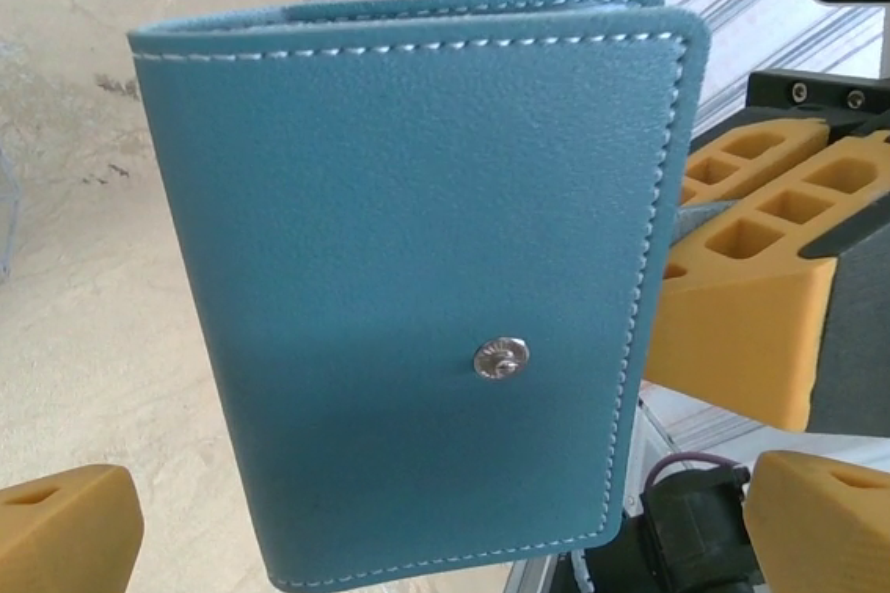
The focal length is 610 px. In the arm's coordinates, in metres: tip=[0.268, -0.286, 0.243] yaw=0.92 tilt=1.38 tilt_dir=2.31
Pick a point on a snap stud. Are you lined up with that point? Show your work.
Snap stud: at (499, 355)
Going straight down, the gripper lands at: (388, 508)
Gap right in the picture: about -0.005 m, after correcting for the viewing angle (in raw pixels, the point is right of the landing spot)
Gap up in the picture: about 0.011 m
Picture right, in the arm's axes = (cos(yaw), sin(yaw)) = (cos(0.92), sin(0.92)) = (0.606, 0.796)
Picture up, in the arm's axes = (-sin(yaw), cos(yaw)) = (-0.796, 0.606)
Move = gap right * picture right + gap up * picture up = -0.005 * (0.606, 0.796) + 0.011 * (-0.796, 0.606) = (-0.012, 0.003) m
Goal = tip + move = (0.268, -0.286) + (-0.012, 0.003) = (0.256, -0.283) m
Length of the move = sqrt((-0.012)^2 + 0.003^2) = 0.012 m
Lined up (within 0.02 m)? 0.012 < 0.02, so yes
